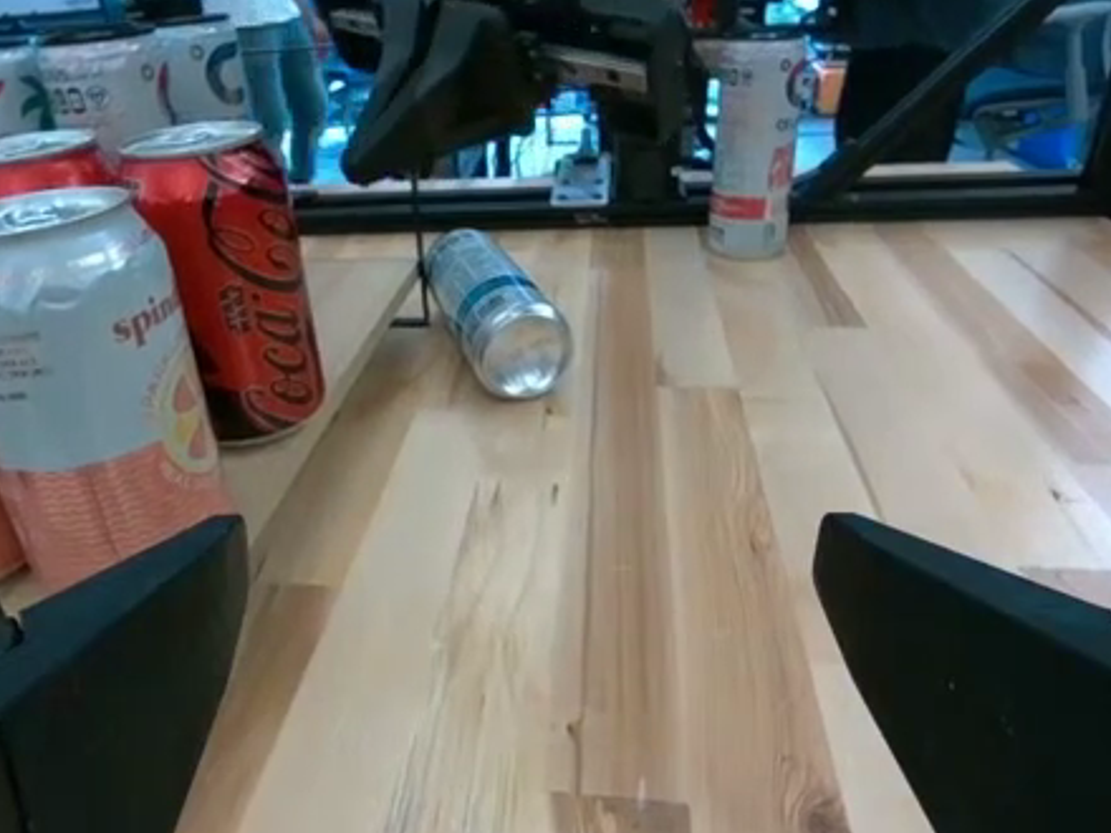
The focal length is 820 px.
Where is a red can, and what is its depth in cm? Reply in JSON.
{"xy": [26, 162], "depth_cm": 29.6}
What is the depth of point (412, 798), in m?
0.259
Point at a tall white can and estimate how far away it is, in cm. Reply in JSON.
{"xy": [761, 64], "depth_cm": 57.9}
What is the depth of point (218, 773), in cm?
27.3
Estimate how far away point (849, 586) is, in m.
0.100
